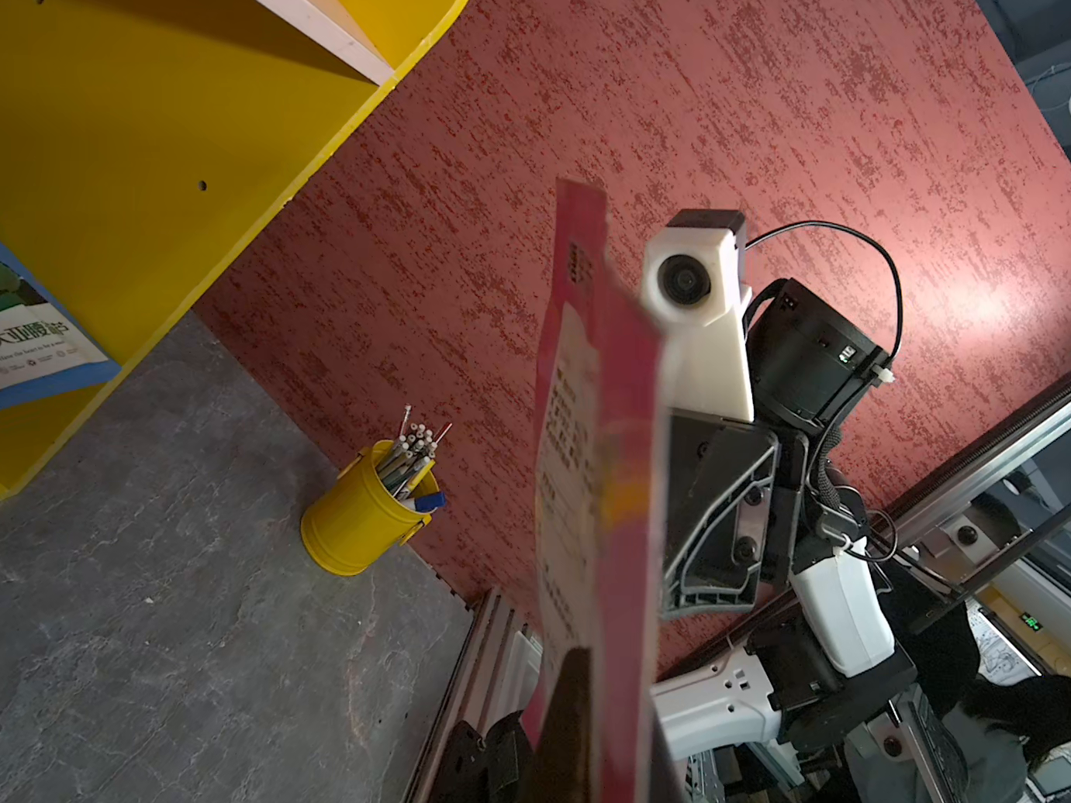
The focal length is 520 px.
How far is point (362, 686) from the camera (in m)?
0.516
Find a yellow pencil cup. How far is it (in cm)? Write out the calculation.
Location: (355, 522)
Edge pixels: (337, 479), (386, 549)
Apparent size = √((386 − 337)² + (549 − 479)²) = 85 px
Physical size ≈ 8.8 cm
Distance from the camera = focal length × physical size ÷ apparent size = 520 × 8.8 ÷ 85 = 53.8 cm
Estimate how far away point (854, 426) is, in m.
0.721
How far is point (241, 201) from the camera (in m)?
0.327
